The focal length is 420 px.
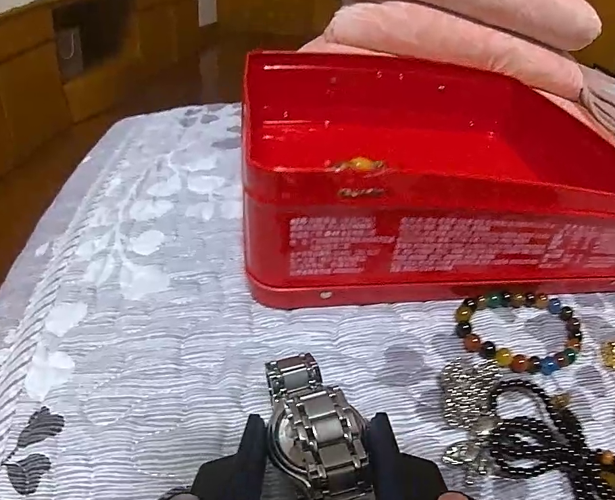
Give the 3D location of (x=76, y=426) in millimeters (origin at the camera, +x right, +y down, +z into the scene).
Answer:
(-89, 63, 130)

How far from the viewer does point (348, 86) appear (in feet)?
1.125

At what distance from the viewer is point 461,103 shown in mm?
361

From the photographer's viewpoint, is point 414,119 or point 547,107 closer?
point 547,107

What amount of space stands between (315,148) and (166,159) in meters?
0.115

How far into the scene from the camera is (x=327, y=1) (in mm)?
3198

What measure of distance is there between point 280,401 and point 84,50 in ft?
7.578

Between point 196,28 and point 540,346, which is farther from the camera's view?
point 196,28

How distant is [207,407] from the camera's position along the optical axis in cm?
14.2

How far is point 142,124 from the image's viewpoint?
1.189ft

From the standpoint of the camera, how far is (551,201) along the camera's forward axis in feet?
0.530

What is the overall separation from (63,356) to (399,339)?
0.149 m

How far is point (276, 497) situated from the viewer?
0.117 meters

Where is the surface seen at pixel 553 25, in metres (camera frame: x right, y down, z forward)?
(0.544, -0.543, 0.730)

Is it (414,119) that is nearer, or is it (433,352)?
(433,352)

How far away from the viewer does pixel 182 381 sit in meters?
0.151

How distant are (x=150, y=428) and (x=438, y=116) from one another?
35.3 centimetres

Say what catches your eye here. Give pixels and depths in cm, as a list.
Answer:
- red tin [452,236]: 16.9 cm
- steel watch [317,439]: 10.0 cm
